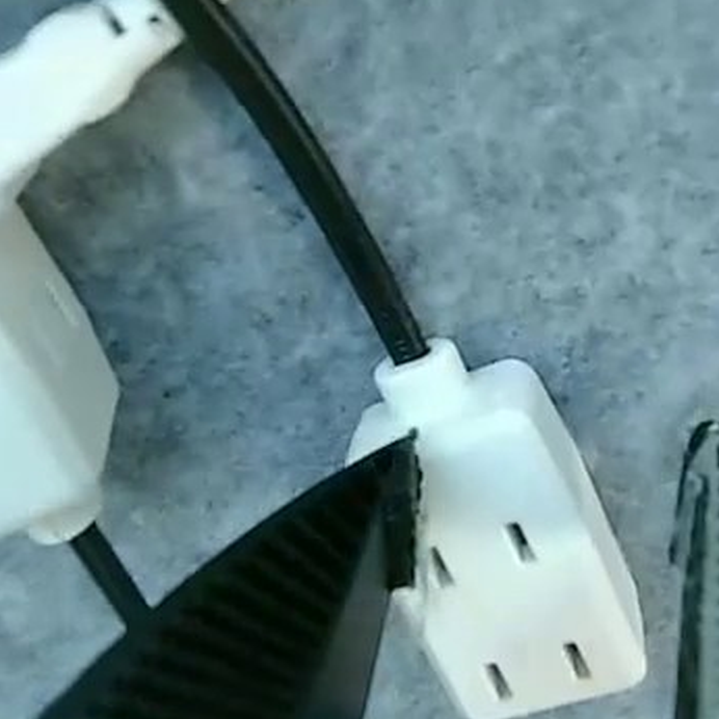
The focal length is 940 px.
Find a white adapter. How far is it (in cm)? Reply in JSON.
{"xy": [524, 609], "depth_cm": 13.2}
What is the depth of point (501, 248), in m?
0.13
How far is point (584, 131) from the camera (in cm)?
11.9
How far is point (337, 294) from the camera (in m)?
0.13
